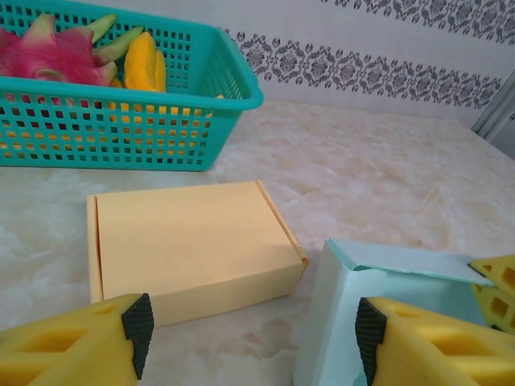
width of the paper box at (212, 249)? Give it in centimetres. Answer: Approx. 10.7 cm
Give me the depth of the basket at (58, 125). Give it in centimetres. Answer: Approx. 27.5 cm
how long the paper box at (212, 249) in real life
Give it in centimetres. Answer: Approx. 15.0 cm
